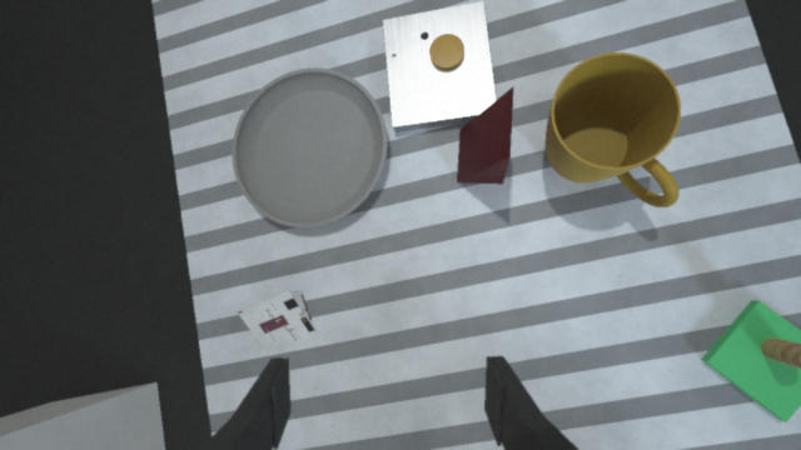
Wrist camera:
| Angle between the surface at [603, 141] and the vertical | 90° |
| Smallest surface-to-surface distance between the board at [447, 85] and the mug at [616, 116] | 4.7 centimetres |
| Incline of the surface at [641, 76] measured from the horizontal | 86° |
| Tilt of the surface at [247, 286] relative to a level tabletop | 0° |
